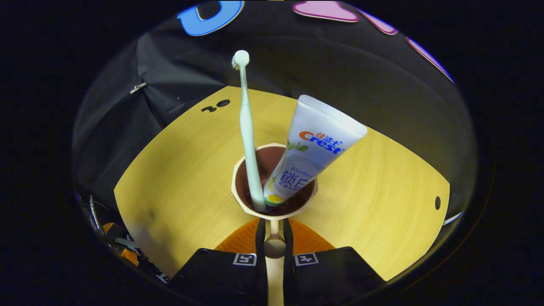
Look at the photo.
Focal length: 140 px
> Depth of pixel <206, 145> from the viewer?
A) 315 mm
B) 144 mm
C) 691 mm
A
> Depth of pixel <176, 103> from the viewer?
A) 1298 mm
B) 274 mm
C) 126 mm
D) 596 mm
D
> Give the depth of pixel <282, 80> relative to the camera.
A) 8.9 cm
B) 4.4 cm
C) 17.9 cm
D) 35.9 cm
D
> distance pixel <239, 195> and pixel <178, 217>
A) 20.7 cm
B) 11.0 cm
A
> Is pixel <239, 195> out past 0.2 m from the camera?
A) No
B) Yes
A
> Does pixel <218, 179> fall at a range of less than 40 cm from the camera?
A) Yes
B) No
A
